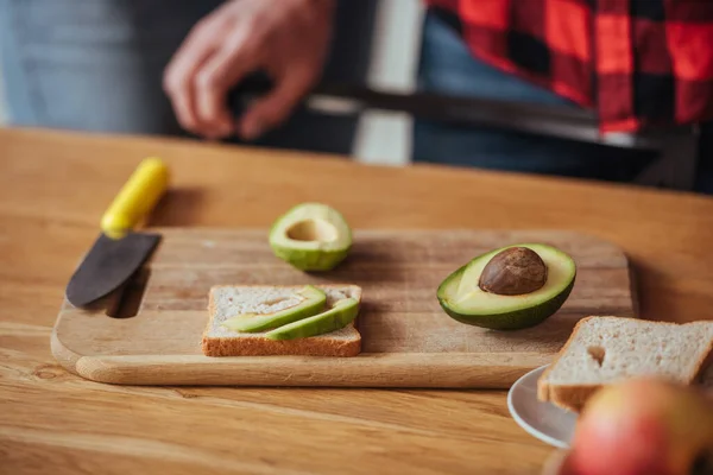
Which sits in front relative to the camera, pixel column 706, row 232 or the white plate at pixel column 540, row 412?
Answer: Looks like the white plate at pixel column 540, row 412.
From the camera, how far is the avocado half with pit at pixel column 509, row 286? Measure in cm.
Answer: Depth: 101.5 centimetres.
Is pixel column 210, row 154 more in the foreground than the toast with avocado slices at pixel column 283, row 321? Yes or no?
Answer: no
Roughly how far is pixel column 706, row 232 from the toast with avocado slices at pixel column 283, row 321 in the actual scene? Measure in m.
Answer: My estimate is 0.391 metres.
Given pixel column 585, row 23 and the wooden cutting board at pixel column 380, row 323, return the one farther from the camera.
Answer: pixel column 585, row 23
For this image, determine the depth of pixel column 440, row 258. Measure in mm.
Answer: Roughly 1148 millimetres.
